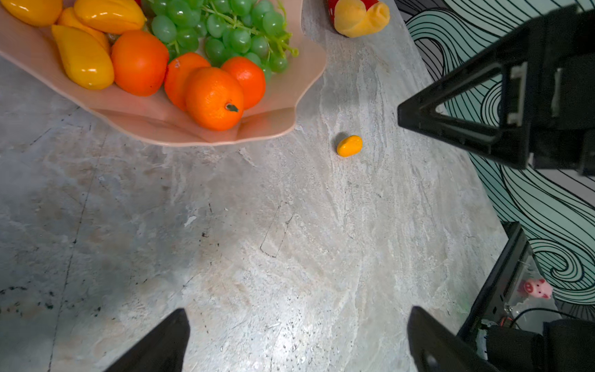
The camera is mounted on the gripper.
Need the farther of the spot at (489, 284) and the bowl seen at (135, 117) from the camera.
The spot at (489, 284)
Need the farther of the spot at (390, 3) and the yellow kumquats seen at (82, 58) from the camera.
The spot at (390, 3)
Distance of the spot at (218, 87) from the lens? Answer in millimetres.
162 millimetres
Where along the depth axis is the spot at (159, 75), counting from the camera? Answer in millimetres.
172 millimetres
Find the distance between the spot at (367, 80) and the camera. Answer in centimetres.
37.6 centimetres
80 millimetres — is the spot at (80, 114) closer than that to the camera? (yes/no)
No
